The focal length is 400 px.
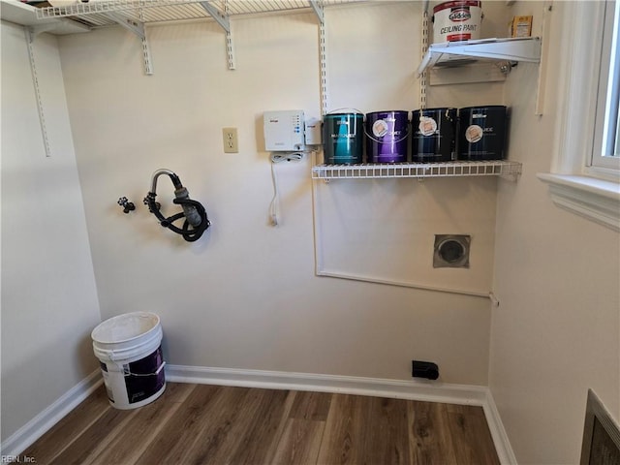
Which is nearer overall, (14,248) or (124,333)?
(14,248)

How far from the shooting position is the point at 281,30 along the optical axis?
179cm

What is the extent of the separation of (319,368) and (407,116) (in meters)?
1.35

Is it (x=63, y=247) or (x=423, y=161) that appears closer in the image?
(x=423, y=161)

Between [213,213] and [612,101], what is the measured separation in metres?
1.64

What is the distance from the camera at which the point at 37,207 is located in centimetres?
189

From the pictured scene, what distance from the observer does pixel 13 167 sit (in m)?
1.78

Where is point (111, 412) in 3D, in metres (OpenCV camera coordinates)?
(-1.01, 0.92, 2.02)

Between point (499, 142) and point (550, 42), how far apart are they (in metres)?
0.44

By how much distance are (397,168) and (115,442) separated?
176 centimetres

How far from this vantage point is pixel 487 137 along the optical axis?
1.54 metres

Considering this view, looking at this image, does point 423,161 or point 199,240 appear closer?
point 423,161

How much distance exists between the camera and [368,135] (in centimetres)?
168

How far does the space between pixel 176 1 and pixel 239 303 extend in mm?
1410

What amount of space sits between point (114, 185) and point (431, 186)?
1613mm

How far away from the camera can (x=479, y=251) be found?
5.96 ft

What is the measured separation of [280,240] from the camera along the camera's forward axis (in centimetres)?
200

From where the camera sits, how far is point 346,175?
172cm

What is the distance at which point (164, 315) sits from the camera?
2223 mm

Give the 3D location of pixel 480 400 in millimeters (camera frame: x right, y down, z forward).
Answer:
(843, 834, 1963)

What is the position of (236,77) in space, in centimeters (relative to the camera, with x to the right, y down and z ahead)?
(-34, -73, 187)
